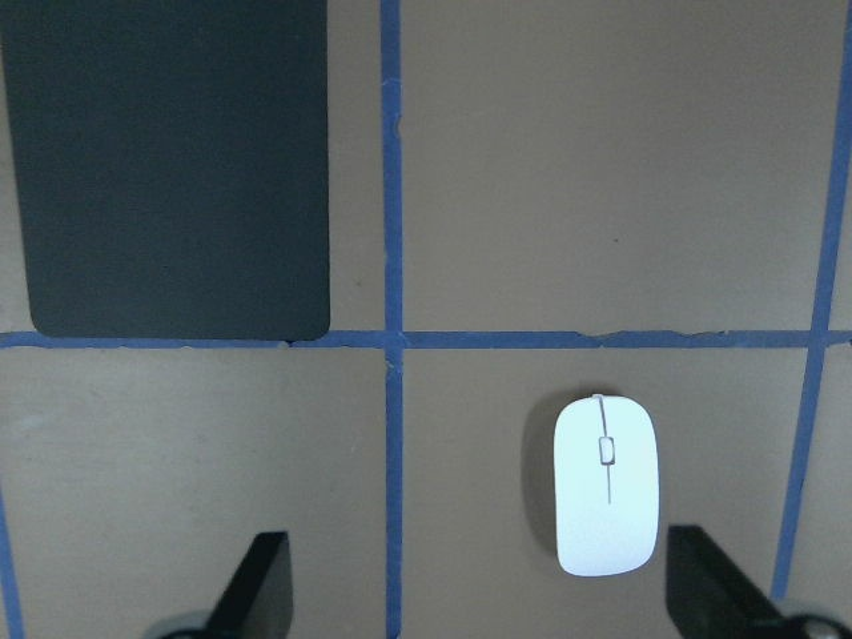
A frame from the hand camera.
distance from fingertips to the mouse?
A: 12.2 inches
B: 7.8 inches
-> B
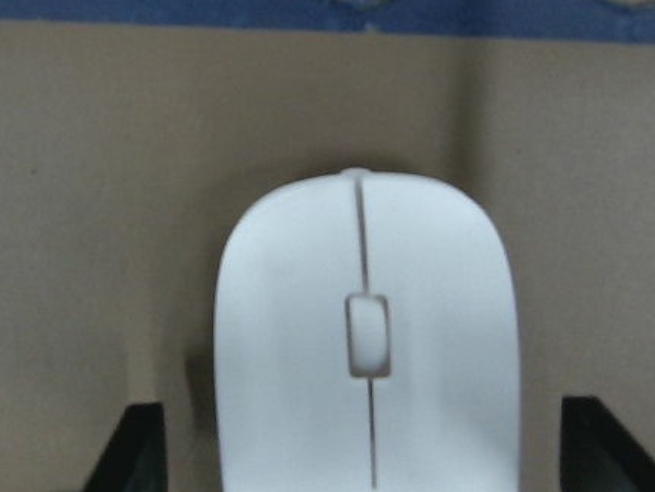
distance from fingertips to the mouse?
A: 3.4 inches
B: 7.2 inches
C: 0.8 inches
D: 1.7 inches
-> D
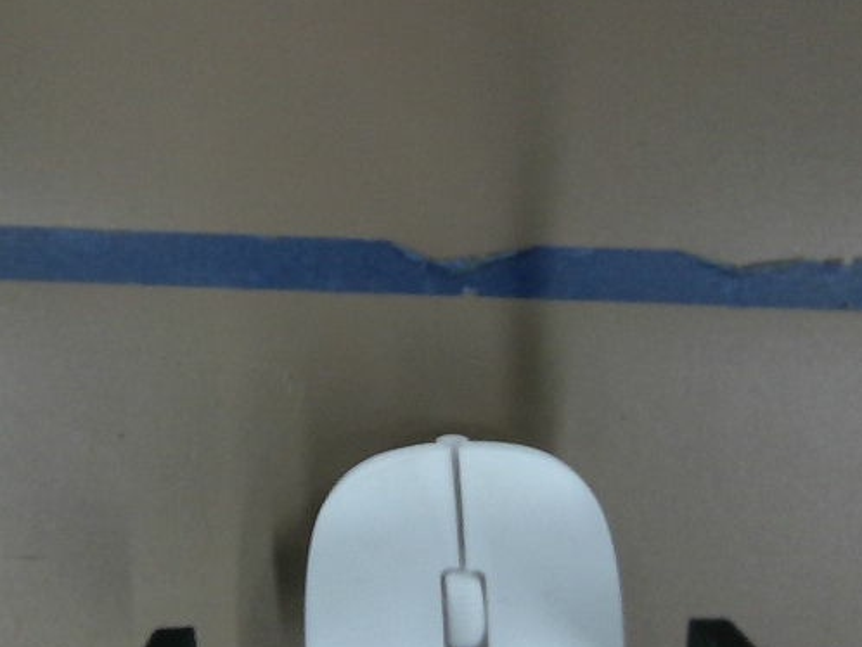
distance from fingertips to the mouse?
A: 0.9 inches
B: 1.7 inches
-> A
